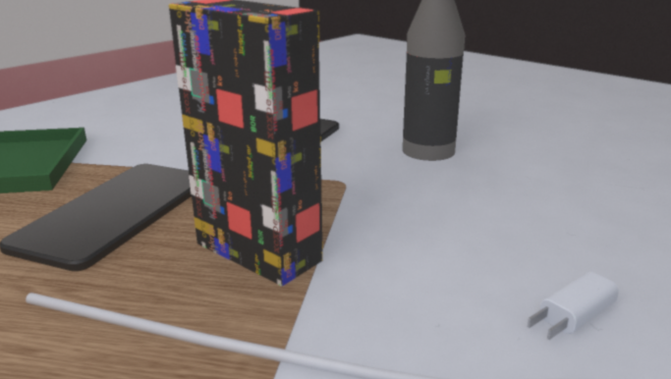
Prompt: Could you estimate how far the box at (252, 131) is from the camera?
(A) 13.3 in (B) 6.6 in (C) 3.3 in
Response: (A)

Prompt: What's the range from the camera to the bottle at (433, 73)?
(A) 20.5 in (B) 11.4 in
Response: (A)

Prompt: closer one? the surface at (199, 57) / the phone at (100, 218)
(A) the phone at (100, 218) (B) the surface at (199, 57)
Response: (B)

